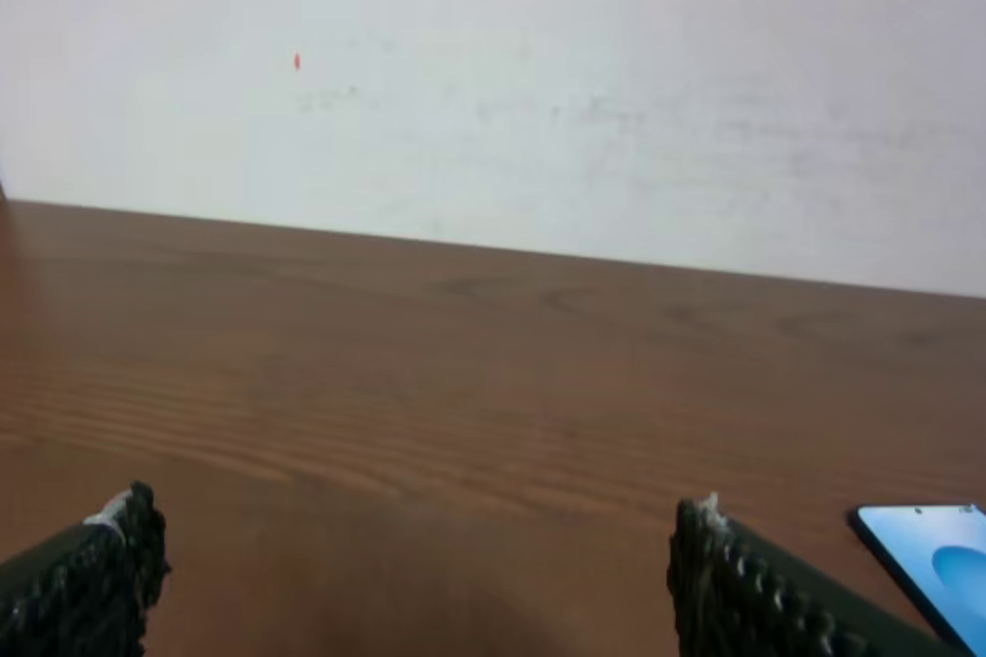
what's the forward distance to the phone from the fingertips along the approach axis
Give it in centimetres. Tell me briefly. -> 15.2 cm or so.
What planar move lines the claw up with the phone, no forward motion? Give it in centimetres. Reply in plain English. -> 26.4 cm right and 16.0 cm down to line up with the phone.
